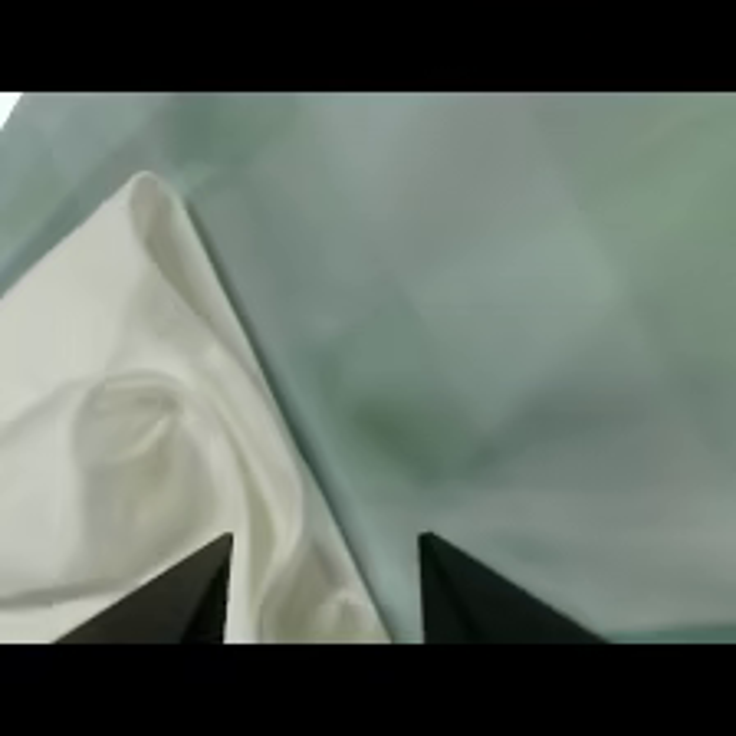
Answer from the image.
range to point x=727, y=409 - 13 cm
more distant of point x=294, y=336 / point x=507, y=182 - point x=294, y=336
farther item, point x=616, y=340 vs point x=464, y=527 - point x=464, y=527
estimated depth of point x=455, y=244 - 15 cm
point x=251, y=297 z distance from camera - 19 cm
